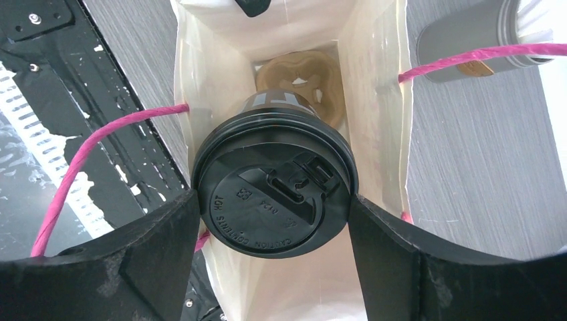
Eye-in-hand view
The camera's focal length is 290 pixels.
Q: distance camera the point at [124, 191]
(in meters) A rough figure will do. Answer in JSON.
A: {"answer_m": 0.37}
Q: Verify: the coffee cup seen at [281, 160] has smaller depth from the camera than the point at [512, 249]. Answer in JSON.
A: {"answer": true}
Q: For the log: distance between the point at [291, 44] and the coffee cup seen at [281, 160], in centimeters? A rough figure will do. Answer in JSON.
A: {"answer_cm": 22}
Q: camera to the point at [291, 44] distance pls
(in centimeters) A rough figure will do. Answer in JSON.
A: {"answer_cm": 31}
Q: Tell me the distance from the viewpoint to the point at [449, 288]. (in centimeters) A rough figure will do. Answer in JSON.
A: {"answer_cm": 6}
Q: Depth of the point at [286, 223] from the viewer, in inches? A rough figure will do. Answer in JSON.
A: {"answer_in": 6}
